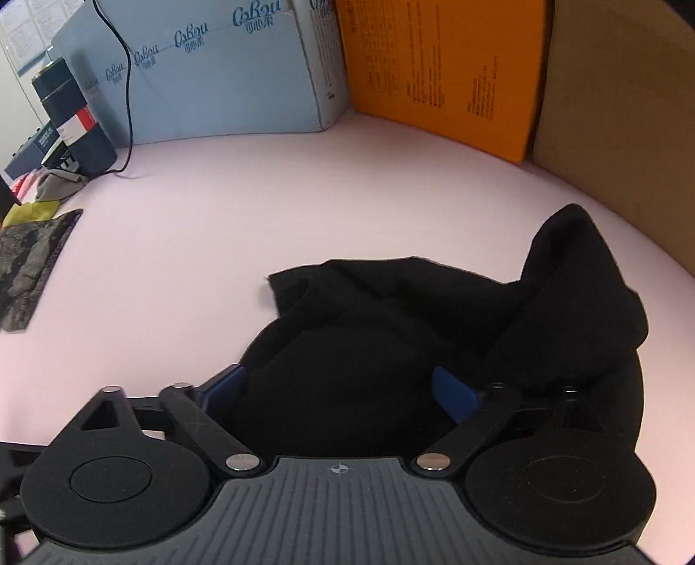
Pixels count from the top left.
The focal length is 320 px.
Can you tell me which is farther away, the point at [183, 427] or the point at [430, 402]? Format: JSON -> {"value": "point at [430, 402]"}
Can you tell me which is farther away, the point at [438, 250] or the point at [141, 53]? Format: JSON -> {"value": "point at [141, 53]"}
Can you tell me which is farther away, the point at [123, 290] or the point at [270, 103]? Format: JSON -> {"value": "point at [270, 103]"}
For this image, determine the depth of the point at [158, 309]. (Unit: centimetres) Format: JSON -> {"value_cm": 20.3}
How far are the point at [430, 402] and the point at [141, 53] from each other? (Unit: centimetres) Format: JSON -> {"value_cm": 46.4}
How far does the point at [123, 290] sit from the point at [183, 427]? (Unit: centimetres) Format: JSON -> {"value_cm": 21.2}
